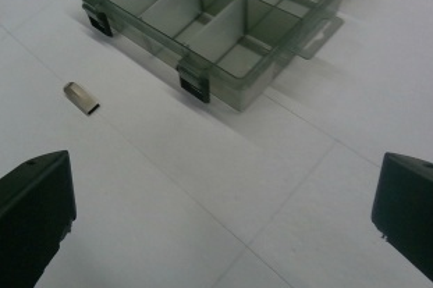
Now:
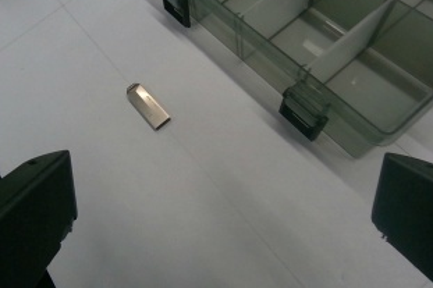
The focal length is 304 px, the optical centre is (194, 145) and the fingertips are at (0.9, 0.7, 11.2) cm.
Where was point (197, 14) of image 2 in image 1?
[116, 26]
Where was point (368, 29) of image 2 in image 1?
[235, 19]
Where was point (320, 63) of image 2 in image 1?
[198, 41]
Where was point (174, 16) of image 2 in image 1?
[100, 29]
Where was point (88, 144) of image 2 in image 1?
[33, 135]
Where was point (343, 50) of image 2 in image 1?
[216, 32]
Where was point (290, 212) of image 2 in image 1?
[195, 158]
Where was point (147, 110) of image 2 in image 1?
[80, 100]
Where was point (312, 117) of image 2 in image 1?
[196, 80]
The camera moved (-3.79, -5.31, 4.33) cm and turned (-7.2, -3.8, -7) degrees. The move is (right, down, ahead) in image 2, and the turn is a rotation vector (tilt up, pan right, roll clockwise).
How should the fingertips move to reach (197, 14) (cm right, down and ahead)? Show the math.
Same point in image 1: (116, 26)
Lens distortion: small
With the camera's turn undone = (116, 26) rotated by (7.2, 3.8, 7) degrees = (151, -27)
Shift in x = 151 − 197 = -46 px
Pixels from centre = 151 − 194 = -43 px
Depth = (focal length × move right − pixels from centre × move ahead) ÷ shift = (304 × (-3.79) − (-43) × 4.33) ÷ (-46) = (-1152.16 − (-186.19)) ÷ (-46) = -965.97 ÷ (-46) = 21.0 cm
Right of the camera = (x − centre x) × depth ÷ focal length = (197 − 194) × 21.0 ÷ 304 = 0.2 cm
Down from the camera = (y − centre y) × depth ÷ focal length = (14 − 145) × 21.0 ÷ 304 = -9.0 cm
Offset = (right, down, depth) − fingertips = (0.2, -9.0, 21.0) − (0.9, 0.7, 11.2) = (-0.7, -9.7, 9.8) cm
Would the fingertips close on that exact spot? no
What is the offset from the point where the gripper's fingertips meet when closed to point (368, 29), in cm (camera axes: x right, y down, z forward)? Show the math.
Same point in image 1: (235, 19)
Lens distortion: small
With the camera's turn undone = (235, 19) rotated by (7.2, 3.8, 7) degrees = (278, -23)
Shift in x = 278 − 368 = -90 px
Pixels from centre = 278 − 194 = 84 px
Depth = (focal length × move right − pixels from centre × move ahead) ÷ shift = (304 × (-3.79) − 84 × 4.33) ÷ (-90) = (-1152.16 − 363.72) ÷ (-90) = -1515.88 ÷ (-90) = 16.8 cm
Right of the camera = (x − centre x) × depth ÷ focal length = (368 − 194) × 16.8 ÷ 304 = 9.6 cm
Down from the camera = (y − centre y) × depth ÷ focal length = (29 − 145) × 16.8 ÷ 304 = -6.4 cm
Offset = (right, down, depth) − fingertips = (9.6, -6.4, 16.8) − (0.9, 0.7, 11.2) = (8.7, -7.1, 5.6) cm
Would the fingertips close on that exact spot? no
